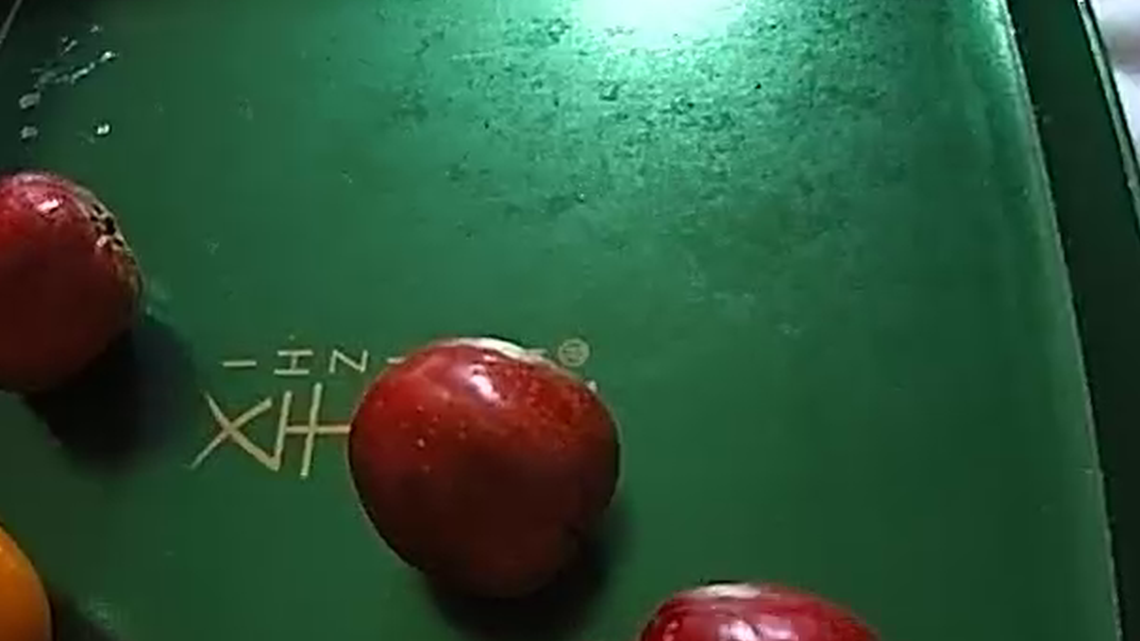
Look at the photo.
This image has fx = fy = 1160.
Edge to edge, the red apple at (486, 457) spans 3 cm.
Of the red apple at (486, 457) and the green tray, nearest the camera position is the red apple.
